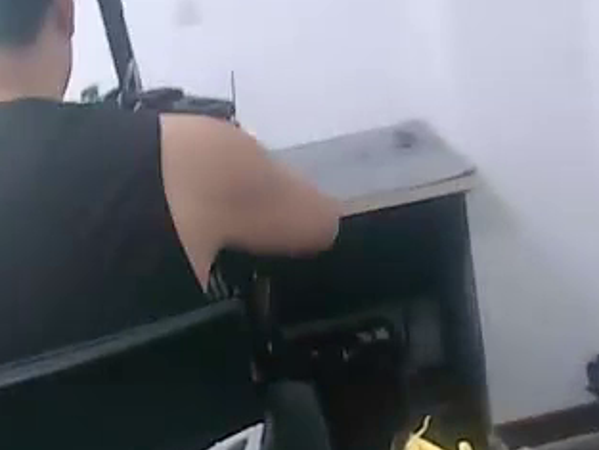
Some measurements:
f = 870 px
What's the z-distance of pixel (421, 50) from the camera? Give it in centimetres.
171.3cm.

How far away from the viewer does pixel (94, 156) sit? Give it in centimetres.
80.9cm.

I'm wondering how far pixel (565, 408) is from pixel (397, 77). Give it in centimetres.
77.0cm.

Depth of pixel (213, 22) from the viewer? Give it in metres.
1.718m.

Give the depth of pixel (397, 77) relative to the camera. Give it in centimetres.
173.7cm.

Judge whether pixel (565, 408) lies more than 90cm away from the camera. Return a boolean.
True

